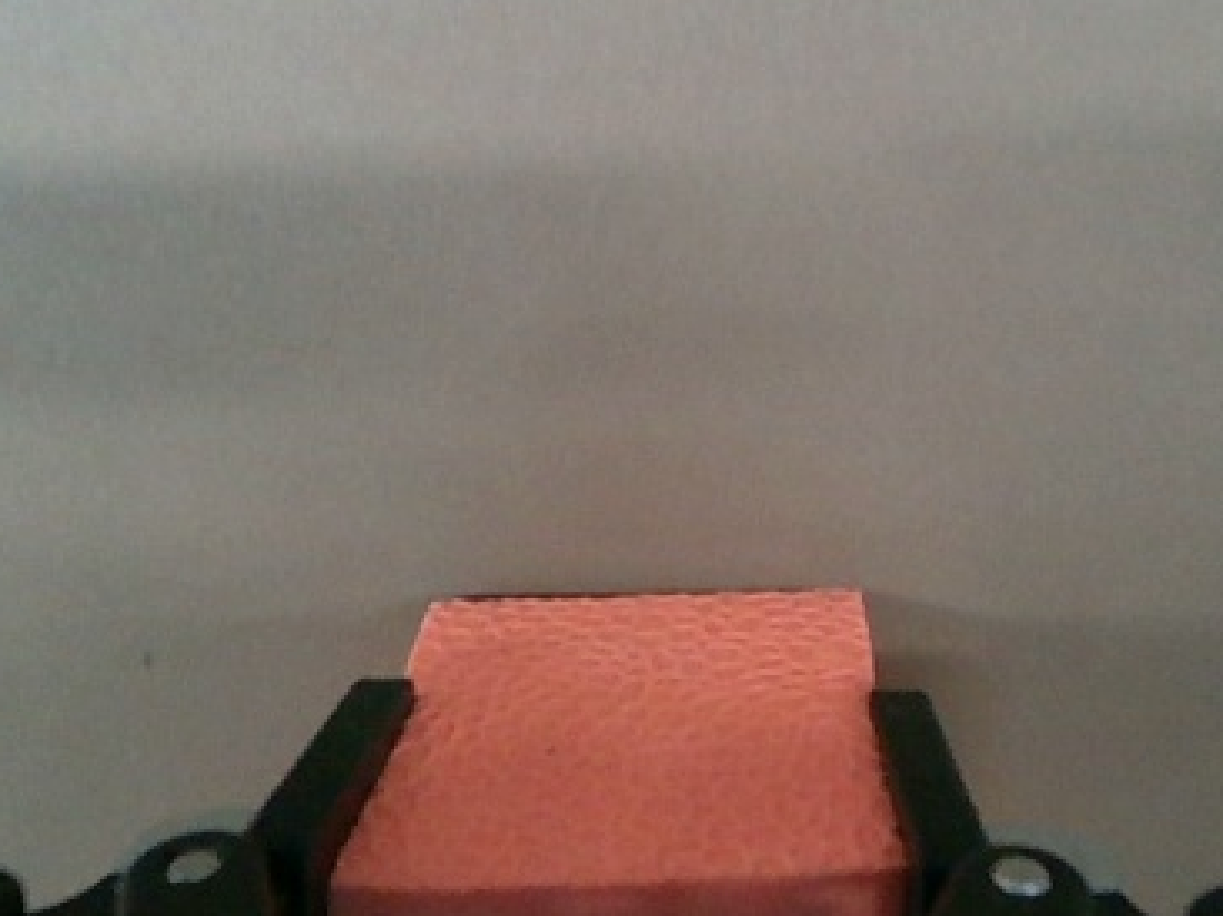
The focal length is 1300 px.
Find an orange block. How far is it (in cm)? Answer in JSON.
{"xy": [619, 870], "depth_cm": 12.2}
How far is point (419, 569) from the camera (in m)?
0.18
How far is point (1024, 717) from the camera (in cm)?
17.8
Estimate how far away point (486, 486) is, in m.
0.17
